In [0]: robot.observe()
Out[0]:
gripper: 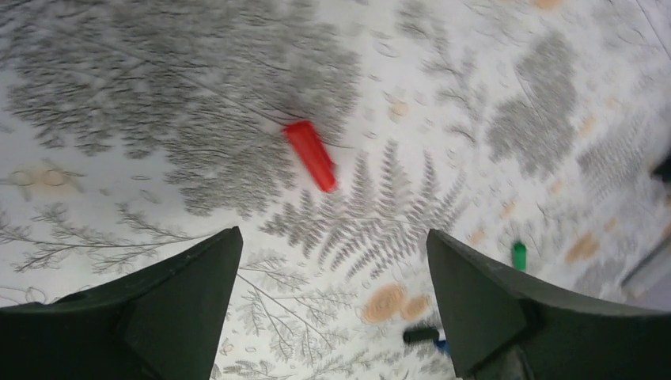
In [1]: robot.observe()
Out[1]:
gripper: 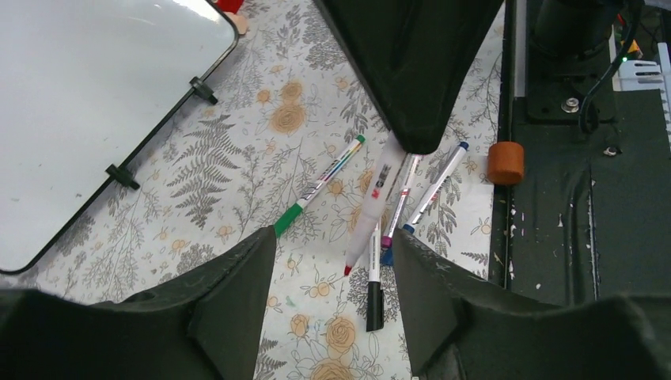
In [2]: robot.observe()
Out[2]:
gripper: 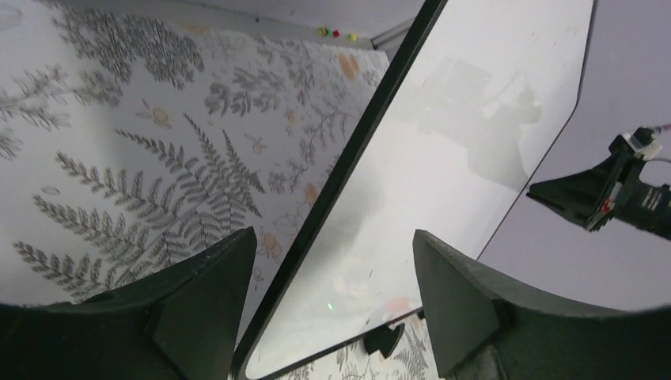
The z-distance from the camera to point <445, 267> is 0.105 metres.
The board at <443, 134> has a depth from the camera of 0.172 metres.
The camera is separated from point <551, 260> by 0.711 metres.
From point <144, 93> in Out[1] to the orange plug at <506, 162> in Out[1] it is 0.425 metres.
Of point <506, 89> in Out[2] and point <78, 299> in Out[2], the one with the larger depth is point <506, 89> in Out[2].
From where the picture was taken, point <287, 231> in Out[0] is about 0.191 metres away.
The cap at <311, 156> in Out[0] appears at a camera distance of 0.165 metres.
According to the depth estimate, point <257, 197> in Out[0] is 0.172 metres from the camera.
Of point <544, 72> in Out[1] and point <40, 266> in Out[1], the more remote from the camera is point <40, 266> in Out[1].
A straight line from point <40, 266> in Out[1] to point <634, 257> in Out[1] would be 0.630 metres long.
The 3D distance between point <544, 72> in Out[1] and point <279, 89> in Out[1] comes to 0.299 metres.
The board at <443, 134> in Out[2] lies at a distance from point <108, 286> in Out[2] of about 0.165 metres.
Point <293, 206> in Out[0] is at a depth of 0.184 metres.
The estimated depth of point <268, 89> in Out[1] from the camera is 0.444 metres.
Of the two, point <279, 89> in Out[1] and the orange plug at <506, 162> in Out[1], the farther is point <279, 89> in Out[1].
